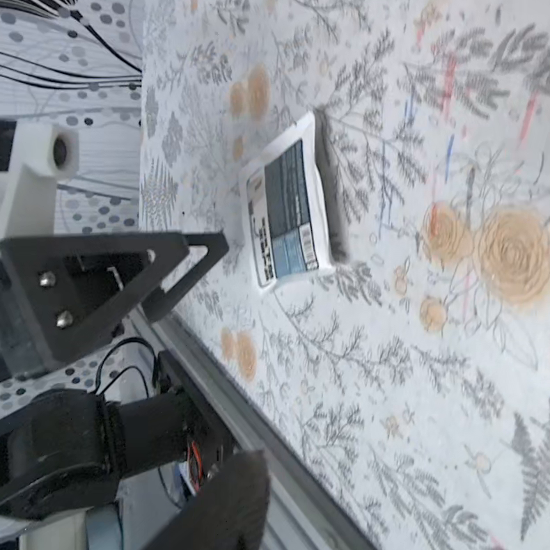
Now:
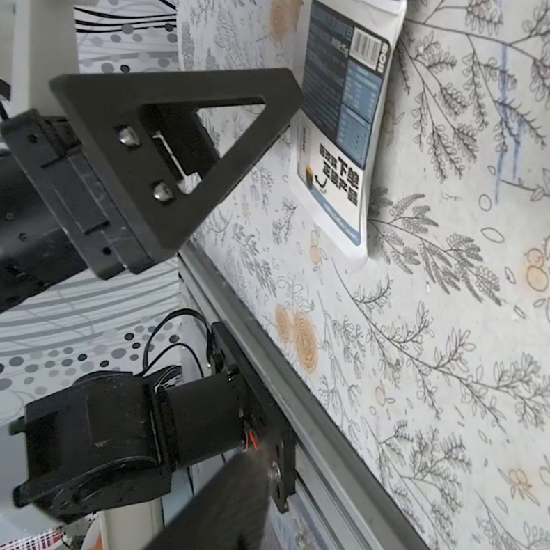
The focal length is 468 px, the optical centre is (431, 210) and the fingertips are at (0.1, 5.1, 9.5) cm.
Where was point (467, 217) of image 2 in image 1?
[363, 248]
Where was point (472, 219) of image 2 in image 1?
[366, 250]
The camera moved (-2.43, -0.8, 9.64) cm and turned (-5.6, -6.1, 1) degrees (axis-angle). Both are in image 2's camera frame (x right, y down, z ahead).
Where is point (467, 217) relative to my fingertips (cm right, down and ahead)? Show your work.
Match in image 1: (363, 248)
Lens distortion: small
Corrected for the turn = (363, 248) rotated by (5.6, 6.1, -1) degrees = (414, 203)
Parallax in x = 414 - 467 = -53 px
Pixels from centre = 414 - 431 = -17 px
Depth = (focal length * move right - pixels from centre * move ahead) / parallax = (468 * (-2.43) - (-17) * 9.64) / (-53) = (-1137.24 - (-163.88)) / (-53) = -973.36 / (-53) = 18.4 cm
Right of the camera = (x - centre x) * depth / focal length = (467 - 431) * 18.4 / 468 = 1.4 cm
Down from the camera = (y - centre y) * depth / focal length = (217 - 210) * 18.4 / 468 = 0.3 cm
From the fingertips = (right, down, depth) - fingertips = (1.4, 0.3, 18.4) - (0.1, 5.1, 9.5) = (1.3, -4.8, 8.9) cm
Between the fingers? no
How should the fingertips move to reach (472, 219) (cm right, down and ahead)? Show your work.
Match in image 1: (366, 250)
Lens distortion: small
Corrected for the turn = (366, 250) rotated by (5.6, 6.1, -1) degrees = (417, 205)
Parallax in x = 417 - 472 = -55 px
Pixels from centre = 417 - 431 = -14 px
Depth = (focal length * move right - pixels from centre * move ahead) / parallax = (468 * (-2.43) - (-14) * 9.64) / (-55) = (-1137.24 - (-134.96)) / (-55) = -1002.28 / (-55) = 18.2 cm
Right of the camera = (x - centre x) * depth / focal length = (472 - 431) * 18.2 / 468 = 1.6 cm
Down from the camera = (y - centre y) * depth / focal length = (219 - 210) * 18.2 / 468 = 0.3 cm
From the fingertips = (right, down, depth) - fingertips = (1.6, 0.3, 18.2) - (0.1, 5.1, 9.5) = (1.5, -4.8, 8.7) cm
Between the fingers? no
